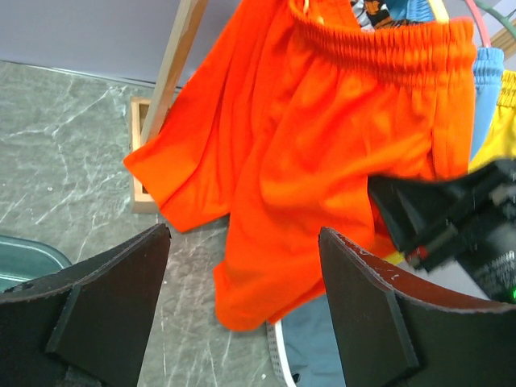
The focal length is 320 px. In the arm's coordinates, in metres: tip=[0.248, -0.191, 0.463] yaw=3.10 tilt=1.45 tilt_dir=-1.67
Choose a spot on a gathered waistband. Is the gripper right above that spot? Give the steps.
Gathered waistband: at (434, 52)
Where the gripper would land: (115, 339)
Error right in the picture ≈ 0.121 m
Error up in the picture ≈ 0.150 m
Picture right, in the arm's axes = (cos(yaw), sin(yaw)) = (cos(3.10), sin(3.10)) = (-0.999, 0.042)
Picture up, in the arm's axes = (-sin(yaw), cos(yaw)) = (-0.042, -0.999)
Move = error right × picture right + error up × picture up = 0.121 × (-0.999, 0.042) + 0.150 × (-0.042, -0.999) = (-0.127, -0.145) m
New position = tip + move = (0.248, -0.191) + (-0.127, -0.145) = (0.121, -0.336) m
Distance to move = √((-0.127)² + (-0.145)²) = 0.193 m
Lined up (within 0.02 m)? 0.193 ≥ 0.02, so no
